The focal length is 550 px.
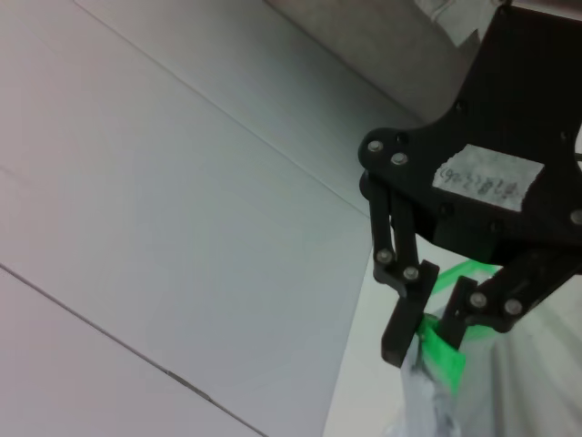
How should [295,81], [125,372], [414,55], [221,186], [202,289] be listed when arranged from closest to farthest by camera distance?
[125,372] < [202,289] < [221,186] < [295,81] < [414,55]

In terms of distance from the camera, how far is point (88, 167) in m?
0.604

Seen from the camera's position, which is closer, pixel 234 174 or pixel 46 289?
pixel 46 289

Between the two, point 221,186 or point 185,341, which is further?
point 221,186

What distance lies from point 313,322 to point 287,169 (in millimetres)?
244

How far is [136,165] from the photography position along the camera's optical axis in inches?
25.28

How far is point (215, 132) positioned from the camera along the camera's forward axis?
75.5 cm

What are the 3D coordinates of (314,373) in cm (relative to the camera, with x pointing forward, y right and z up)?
(60.4, 3.2, -16.6)

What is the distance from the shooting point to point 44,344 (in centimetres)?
47.0

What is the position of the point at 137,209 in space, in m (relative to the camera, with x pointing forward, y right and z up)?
(0.605, -0.160, 0.012)

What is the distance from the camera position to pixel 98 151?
2.046ft

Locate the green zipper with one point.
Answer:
(443,350)

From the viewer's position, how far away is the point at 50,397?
44.8 centimetres

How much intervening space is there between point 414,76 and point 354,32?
15.4 cm

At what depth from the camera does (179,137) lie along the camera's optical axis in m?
0.710

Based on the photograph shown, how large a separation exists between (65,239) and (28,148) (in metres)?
0.113

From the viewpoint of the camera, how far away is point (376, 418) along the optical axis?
51.0cm

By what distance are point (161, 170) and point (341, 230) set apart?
26.8 cm
